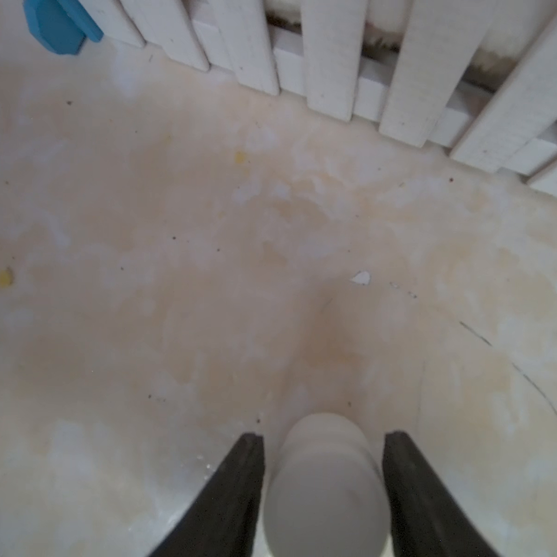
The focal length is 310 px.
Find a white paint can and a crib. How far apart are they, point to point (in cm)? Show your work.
White paint can: pixel (325, 487), depth ≈ 8.2 cm
Crib: pixel (413, 73), depth ≈ 9.6 cm
Offset across the image ≈ 11.3 cm
Depth offset = 9.6 - 8.2 = 1.4 cm
Total distance = sqrt(offset across the image^2 + depth offset^2) = sqrt(11.3^2 + 1.4^2) = 11.4 cm
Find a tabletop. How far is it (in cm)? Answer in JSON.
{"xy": [110, 241], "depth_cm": 12.6}
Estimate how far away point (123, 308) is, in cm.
12.2
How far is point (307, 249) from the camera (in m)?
0.126
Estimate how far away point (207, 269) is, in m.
0.125
